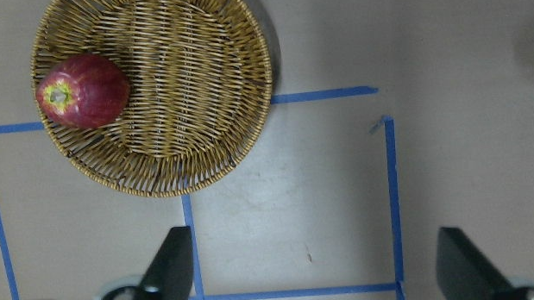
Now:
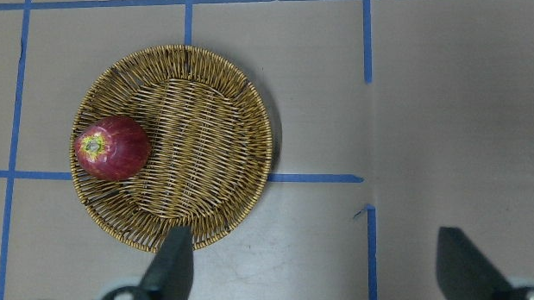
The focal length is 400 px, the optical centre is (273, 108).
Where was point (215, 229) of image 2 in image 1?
[218, 164]
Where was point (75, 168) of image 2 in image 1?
[46, 119]
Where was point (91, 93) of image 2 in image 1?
[43, 29]
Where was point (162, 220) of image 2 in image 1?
[159, 160]
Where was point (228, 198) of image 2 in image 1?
[228, 129]
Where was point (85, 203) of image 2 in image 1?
[68, 156]
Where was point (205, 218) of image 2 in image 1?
[206, 152]
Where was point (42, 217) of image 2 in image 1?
[27, 173]
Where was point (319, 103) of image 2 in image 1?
[320, 7]
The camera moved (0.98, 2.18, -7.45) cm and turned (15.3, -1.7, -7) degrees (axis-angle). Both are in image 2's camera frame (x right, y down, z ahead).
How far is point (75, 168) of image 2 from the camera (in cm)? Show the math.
Match in image 1: (46, 119)
Lens distortion: small
Corrected for the turn = (46, 119) rotated by (-15.3, 1.7, 7) degrees = (48, 200)
Shift in y = 200 − 168 = 32 px
Pixels from centre = 200 − 108 = 92 px
Depth = (focal length × move down − pixels from centre × move ahead) ÷ shift = (400 × 2.18 − 92 × (-7.45)) ÷ 32 = (872 − (-685.4)) ÷ 32 = 1557.4 ÷ 32 = 48.7 cm
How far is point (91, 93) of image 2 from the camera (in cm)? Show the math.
Match in image 1: (43, 29)
Lens distortion: small
Corrected for the turn = (43, 29) rotated by (-15.3, 1.7, 7) degrees = (68, 111)
Shift in x = 68 − 91 = -23 px
Pixels from centre = 68 − 273 = -205 px
Depth = (focal length × move right − pixels from centre × move ahead) ÷ shift = (400 × 0.98 − (-205) × (-7.45)) ÷ (-23) = (392 − 1527.25) ÷ (-23) = -1135.25 ÷ (-23) = 49.4 cm
